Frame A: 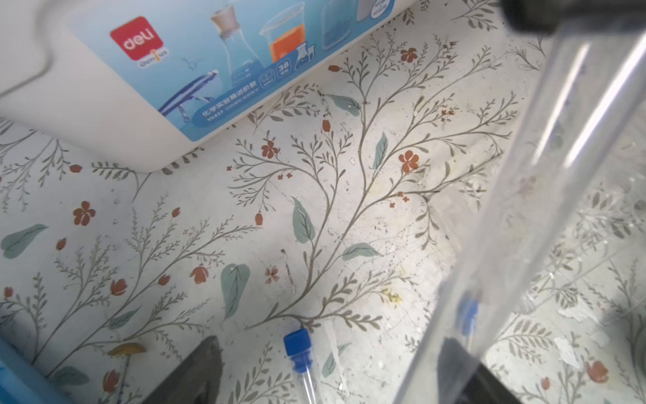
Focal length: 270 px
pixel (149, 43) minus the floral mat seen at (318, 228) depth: -71 millimetres.
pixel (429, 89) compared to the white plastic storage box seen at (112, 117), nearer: The white plastic storage box seen at (112, 117).
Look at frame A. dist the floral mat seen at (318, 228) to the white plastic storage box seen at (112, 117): 130 millimetres.
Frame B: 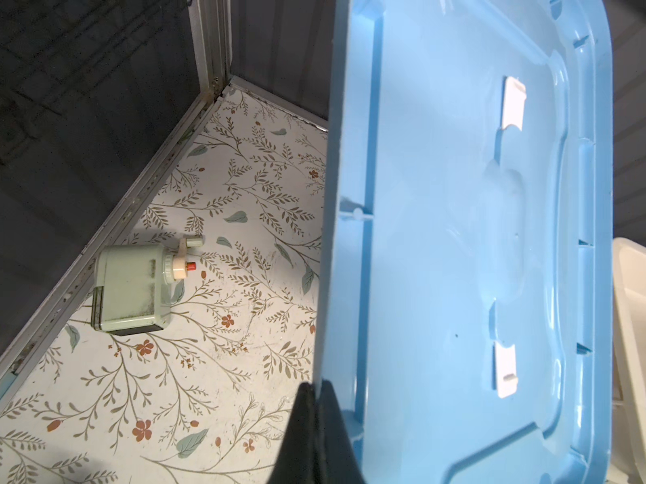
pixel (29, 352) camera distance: 270 millimetres.
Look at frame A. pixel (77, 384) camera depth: 172 millimetres.
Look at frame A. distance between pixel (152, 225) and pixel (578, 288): 293 millimetres.
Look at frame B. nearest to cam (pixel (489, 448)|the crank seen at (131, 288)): Pixel (489, 448).
